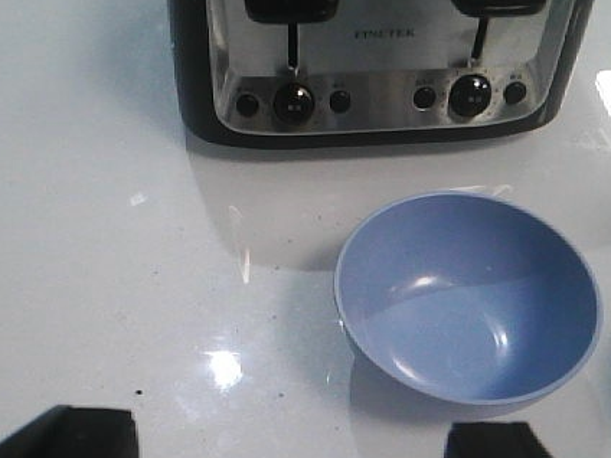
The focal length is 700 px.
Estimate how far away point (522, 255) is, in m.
0.40
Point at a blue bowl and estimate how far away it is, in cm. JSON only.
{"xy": [470, 295], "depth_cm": 41.8}
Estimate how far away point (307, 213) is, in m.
0.47
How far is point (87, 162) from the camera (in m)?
0.50
